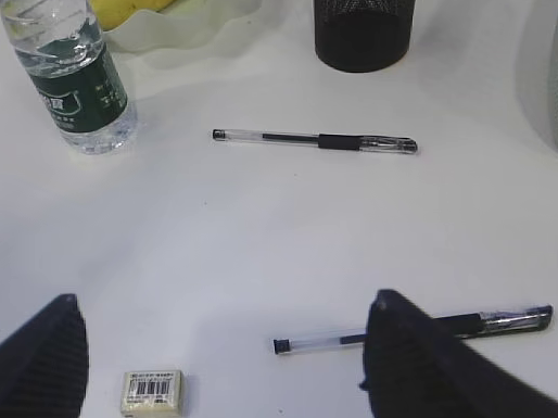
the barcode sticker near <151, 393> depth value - 11 inches
